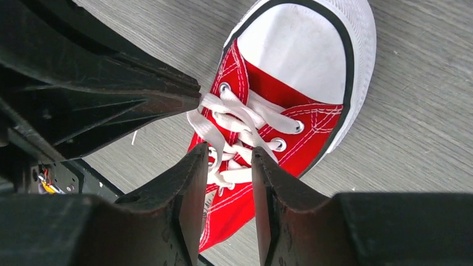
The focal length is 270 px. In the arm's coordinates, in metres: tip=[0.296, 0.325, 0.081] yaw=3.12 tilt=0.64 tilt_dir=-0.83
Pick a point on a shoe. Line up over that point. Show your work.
Shoe: pixel (280, 105)
Where the gripper would land: (245, 132)
Offset right in the image ≈ 0.020 m
Offset up in the image ≈ 0.020 m
Image right, in the arm's axes = (cos(yaw), sin(yaw)) = (cos(3.12), sin(3.12)) = (-1.000, 0.022)
Image up, in the arm's axes = (-sin(yaw), cos(yaw)) = (-0.022, -1.000)
Move = offset right × image right + offset up × image up = 0.020 × (-1.000, 0.022) + 0.020 × (-0.022, -1.000) = (-0.020, -0.020) m
New position = tip + move = (0.296, 0.325) + (-0.020, -0.020) = (0.276, 0.305) m
Length of the move = √((-0.020)² + (-0.020)²) = 0.028 m
Lined up to begin with (within 0.02 m)? 0.028 ≥ 0.02, so no
